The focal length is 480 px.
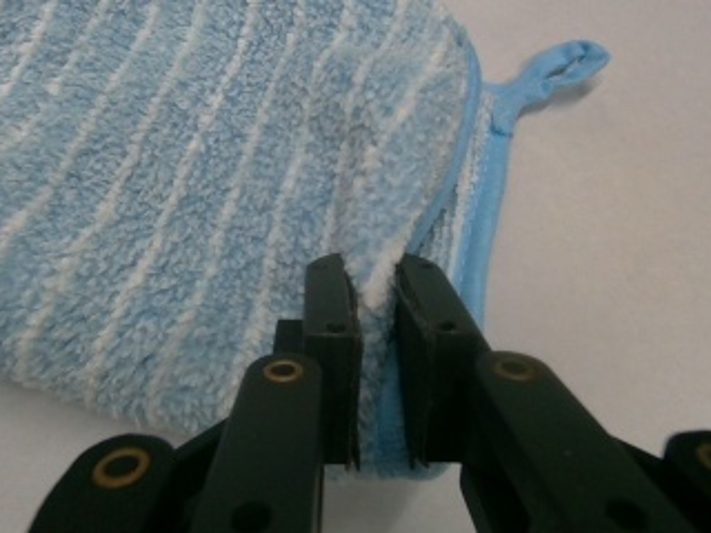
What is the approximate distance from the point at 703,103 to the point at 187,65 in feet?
0.624

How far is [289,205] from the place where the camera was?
104 mm

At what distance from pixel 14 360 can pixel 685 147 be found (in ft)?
0.707

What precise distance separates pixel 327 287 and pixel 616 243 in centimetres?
11.8

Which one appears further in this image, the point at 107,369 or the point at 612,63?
the point at 612,63

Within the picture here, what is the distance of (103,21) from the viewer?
0.147 m

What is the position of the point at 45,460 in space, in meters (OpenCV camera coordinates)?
(-0.072, 0.045, 0.105)

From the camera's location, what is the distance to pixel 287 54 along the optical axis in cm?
13.1

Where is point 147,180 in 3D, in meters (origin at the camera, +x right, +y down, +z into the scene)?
(-0.046, -0.019, 0.102)

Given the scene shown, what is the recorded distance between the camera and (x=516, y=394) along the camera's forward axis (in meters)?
0.062

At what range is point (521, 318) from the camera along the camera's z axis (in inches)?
5.61

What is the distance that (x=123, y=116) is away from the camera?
11.0 cm

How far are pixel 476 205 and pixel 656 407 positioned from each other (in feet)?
0.247

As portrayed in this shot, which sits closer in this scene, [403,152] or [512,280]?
[403,152]

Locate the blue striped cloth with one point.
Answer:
[145, 200]

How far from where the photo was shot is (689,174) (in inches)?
6.98

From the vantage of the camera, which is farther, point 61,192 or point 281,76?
point 281,76

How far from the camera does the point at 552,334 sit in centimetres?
14.2
